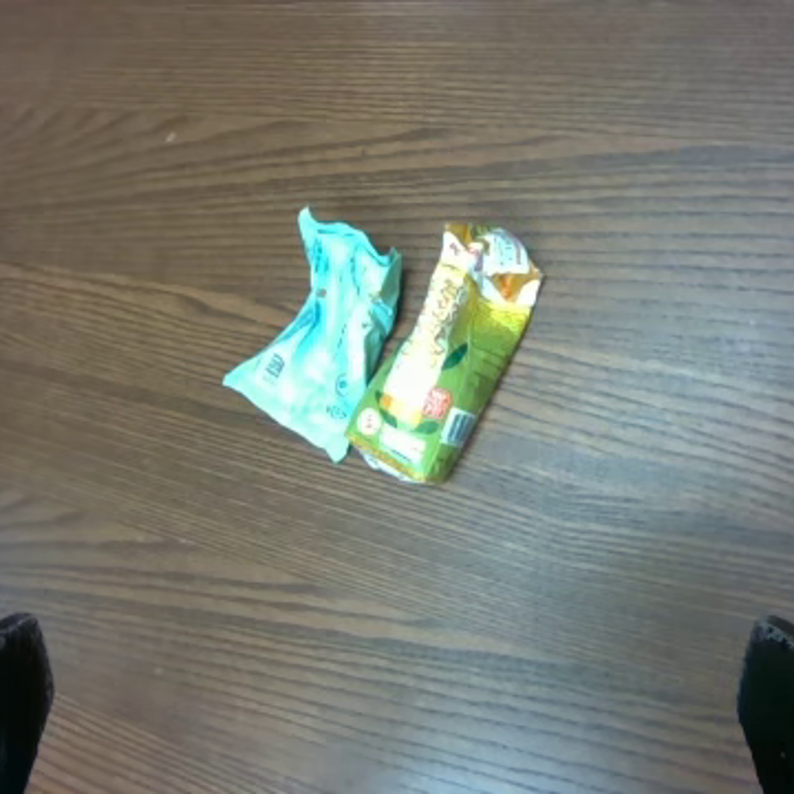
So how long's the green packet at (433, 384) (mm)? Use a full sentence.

The maximum extent of the green packet at (433, 384) is roughly 141 mm.

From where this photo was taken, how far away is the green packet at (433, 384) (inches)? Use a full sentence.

From the lens, the green packet at (433, 384) is about 14.4 in away.

